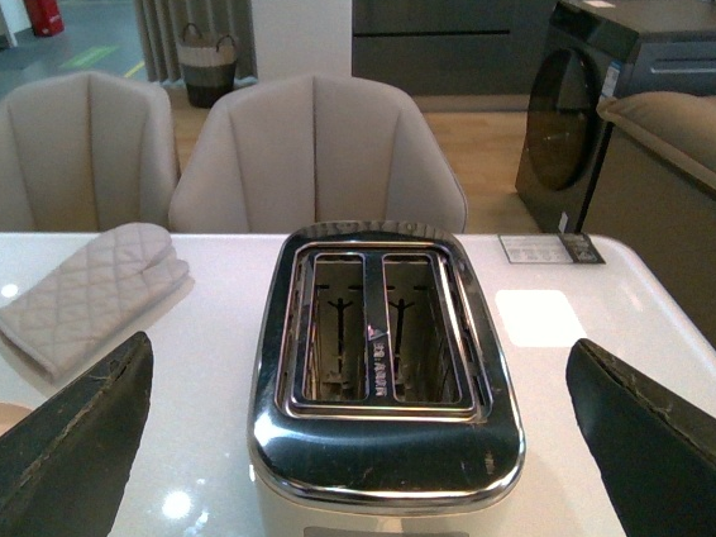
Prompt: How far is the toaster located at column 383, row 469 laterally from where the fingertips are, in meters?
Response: Around 0.025 metres right.

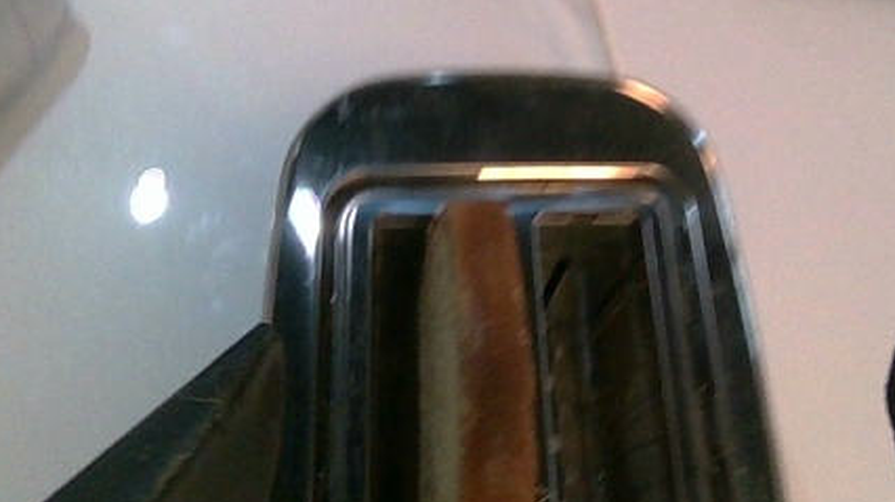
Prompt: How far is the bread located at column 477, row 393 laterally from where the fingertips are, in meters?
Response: Around 0.017 metres left.

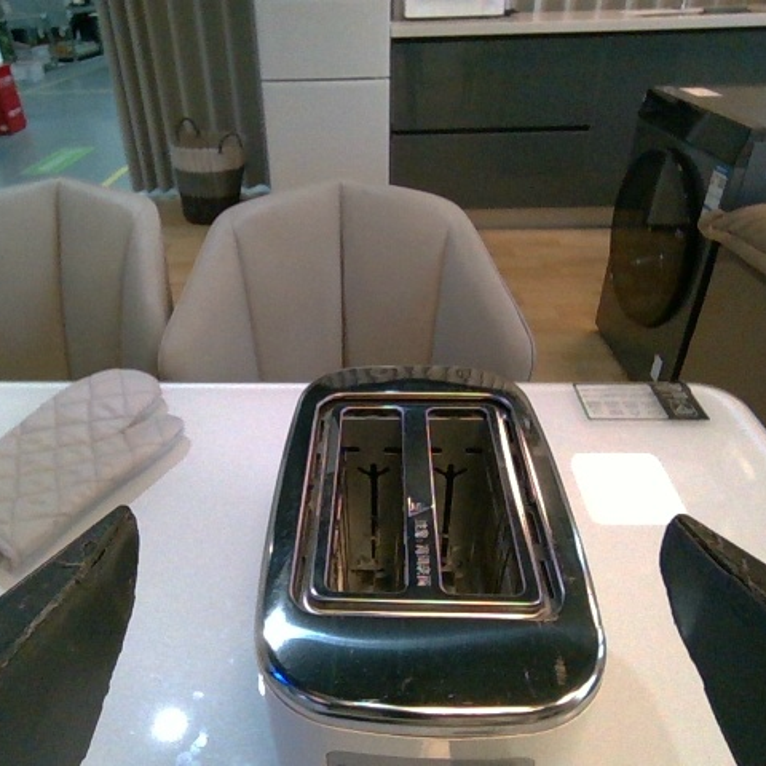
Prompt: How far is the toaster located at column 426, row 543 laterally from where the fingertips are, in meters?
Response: Around 0.030 metres right.

